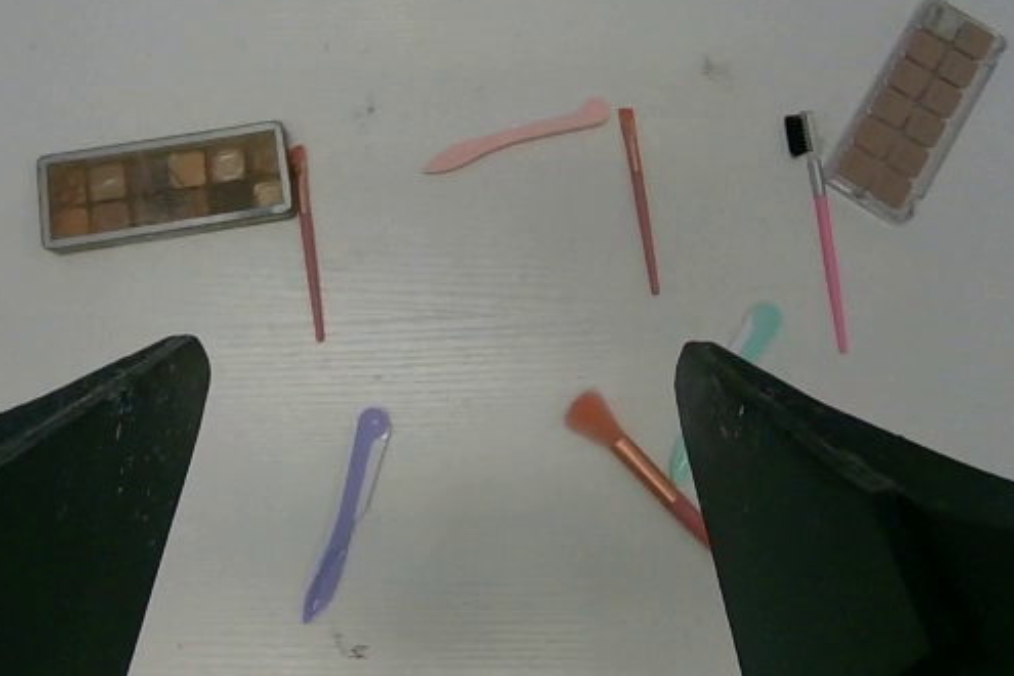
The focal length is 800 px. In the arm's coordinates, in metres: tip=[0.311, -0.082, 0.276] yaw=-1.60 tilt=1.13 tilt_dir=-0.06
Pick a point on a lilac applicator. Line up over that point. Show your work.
Lilac applicator: at (349, 513)
Where the gripper would land: (432, 421)
Error right in the image ≈ -0.041 m
Error up in the image ≈ -0.044 m
Image right, in the arm's axes = (cos(yaw), sin(yaw)) = (cos(-1.60), sin(-1.60)) = (-0.029, -1.000)
Image up, in the arm's axes = (-sin(yaw), cos(yaw)) = (1.000, -0.029)
Move = error right × image right + error up × image up = -0.041 × (-0.029, -1.000) + (-0.044) × (1.000, -0.029) = (-0.043, 0.042) m
Goal = tip + move = (0.311, -0.082) + (-0.043, 0.042) = (0.268, -0.040) m
Distance to move = √((-0.043)² + 0.042²) = 0.060 m
Already lined up (within 0.02 m)? 0.060 ≥ 0.02, so no
